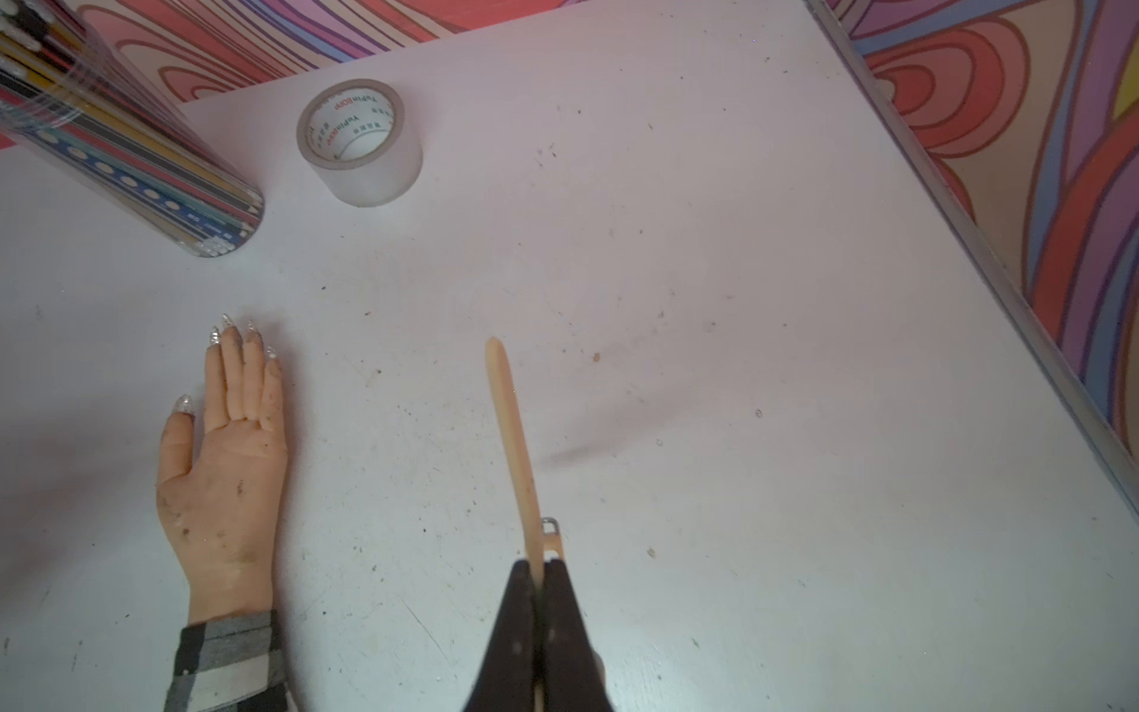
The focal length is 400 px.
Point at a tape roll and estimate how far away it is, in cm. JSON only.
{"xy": [358, 139], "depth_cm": 38.8}
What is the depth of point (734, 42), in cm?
41.8
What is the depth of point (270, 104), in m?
0.425
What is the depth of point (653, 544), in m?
0.280
